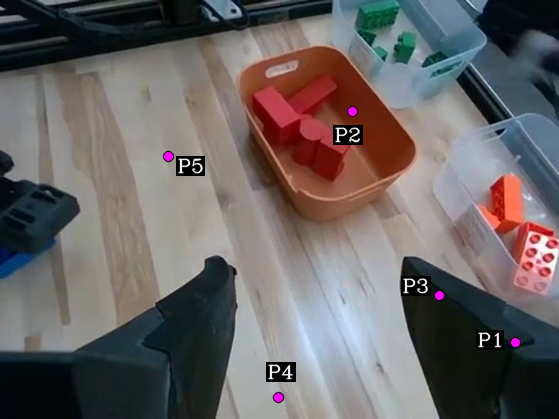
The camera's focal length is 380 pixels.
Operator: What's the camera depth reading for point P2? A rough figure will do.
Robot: about 492 millimetres
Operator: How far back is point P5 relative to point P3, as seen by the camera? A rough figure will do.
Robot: about 398 millimetres
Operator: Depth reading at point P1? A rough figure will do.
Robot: about 60 millimetres
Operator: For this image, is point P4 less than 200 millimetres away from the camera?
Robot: no
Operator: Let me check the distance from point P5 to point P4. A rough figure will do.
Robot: about 309 millimetres
